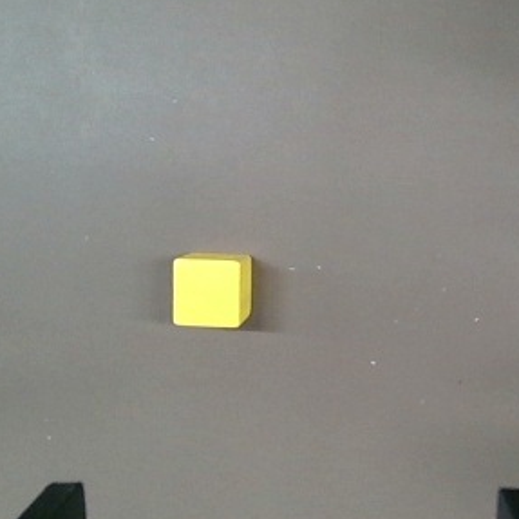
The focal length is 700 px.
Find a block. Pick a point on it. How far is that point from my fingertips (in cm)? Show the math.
Where the fingertips would meet: at (298, 505), depth ≈ 16.4 cm
Block: at (210, 292), depth ≈ 50.2 cm
Forward = object depth - fingertip depth = 50.2 - 16.4 = 33.8 cm
Right of the fingertips ≈ -8.5 cm
Down from the fingertips ≈ -3.0 cm
Total distance = sqrt(forward^2 + right^2 + down^2) = sqrt(33.8^2 + (-8.5)^2 + (-3.0)^2) = 35.0 cm
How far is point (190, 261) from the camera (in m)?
0.502
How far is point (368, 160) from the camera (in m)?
0.545
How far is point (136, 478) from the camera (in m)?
0.577
